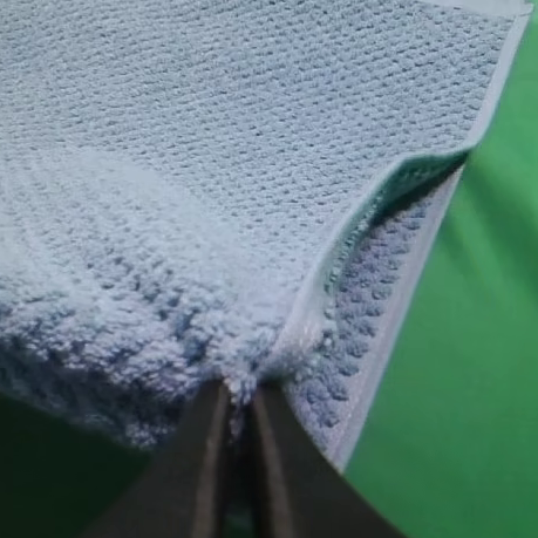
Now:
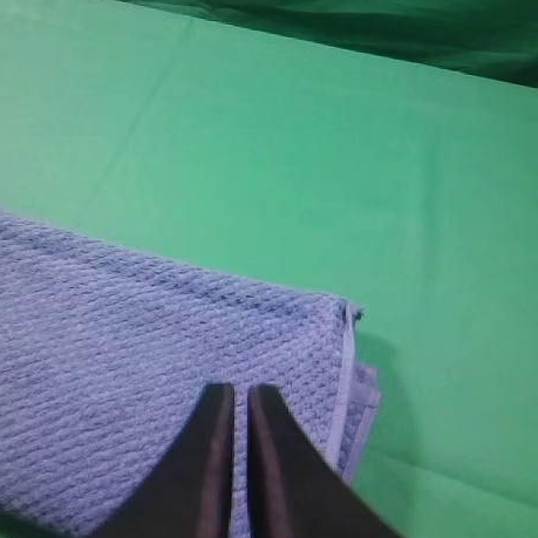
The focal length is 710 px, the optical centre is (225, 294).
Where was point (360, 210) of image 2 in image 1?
out of view
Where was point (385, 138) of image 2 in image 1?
out of view
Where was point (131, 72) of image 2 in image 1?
out of view
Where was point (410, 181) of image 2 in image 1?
out of view
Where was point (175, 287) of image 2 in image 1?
out of view
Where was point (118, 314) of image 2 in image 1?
out of view
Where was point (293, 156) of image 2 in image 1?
out of view
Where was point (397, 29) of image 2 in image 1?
out of view
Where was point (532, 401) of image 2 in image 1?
out of view
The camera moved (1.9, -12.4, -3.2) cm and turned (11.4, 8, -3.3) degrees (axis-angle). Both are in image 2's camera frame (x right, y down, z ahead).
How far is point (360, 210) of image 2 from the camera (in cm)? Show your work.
In image 1: out of view, so can't triangulate
Depth ≈ 55.8 cm
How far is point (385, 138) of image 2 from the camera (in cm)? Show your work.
In image 1: out of view, so can't triangulate
Depth ≈ 59.7 cm
